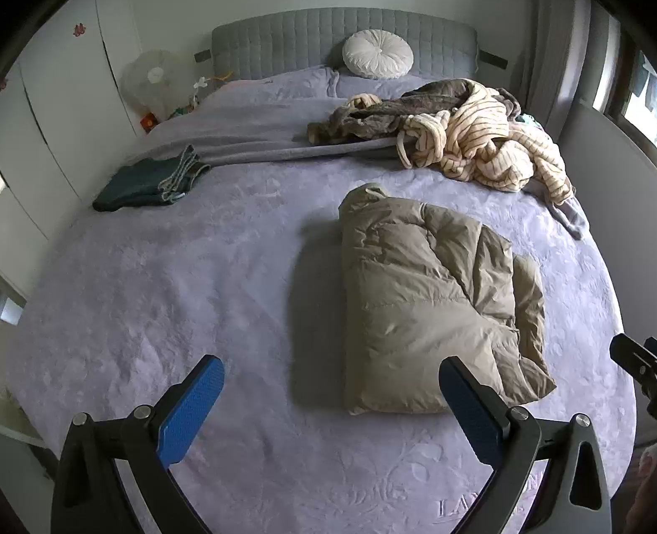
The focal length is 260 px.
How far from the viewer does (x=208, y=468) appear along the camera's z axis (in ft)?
0.838

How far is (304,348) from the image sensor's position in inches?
14.87

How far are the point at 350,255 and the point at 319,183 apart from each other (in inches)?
11.85

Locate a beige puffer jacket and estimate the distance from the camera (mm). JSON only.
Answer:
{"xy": [428, 299], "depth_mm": 294}

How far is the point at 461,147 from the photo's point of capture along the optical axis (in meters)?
0.573

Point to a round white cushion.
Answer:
(378, 53)

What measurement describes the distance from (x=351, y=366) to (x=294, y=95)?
1221mm

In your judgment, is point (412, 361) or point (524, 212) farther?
point (524, 212)

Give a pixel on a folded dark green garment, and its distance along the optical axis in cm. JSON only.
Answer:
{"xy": [147, 183], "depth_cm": 61.2}

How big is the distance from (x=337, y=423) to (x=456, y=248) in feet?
0.936

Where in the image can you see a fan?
(149, 81)

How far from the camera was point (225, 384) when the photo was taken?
0.345m

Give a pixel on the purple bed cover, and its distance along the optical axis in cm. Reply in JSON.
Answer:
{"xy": [181, 290], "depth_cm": 43.2}

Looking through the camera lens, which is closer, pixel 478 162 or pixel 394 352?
pixel 394 352

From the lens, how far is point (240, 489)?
0.791 ft

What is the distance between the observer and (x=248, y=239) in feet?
1.660

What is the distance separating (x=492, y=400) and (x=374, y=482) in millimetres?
288

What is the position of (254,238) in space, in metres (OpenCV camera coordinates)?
(-0.148, -0.058, 0.506)

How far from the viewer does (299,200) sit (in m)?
0.567

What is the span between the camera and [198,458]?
0.864 feet

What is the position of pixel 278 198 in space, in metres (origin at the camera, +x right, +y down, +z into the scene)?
(-0.116, -0.159, 0.576)

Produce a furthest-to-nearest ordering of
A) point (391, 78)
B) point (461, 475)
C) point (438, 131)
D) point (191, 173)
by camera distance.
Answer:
point (391, 78) > point (191, 173) > point (438, 131) > point (461, 475)
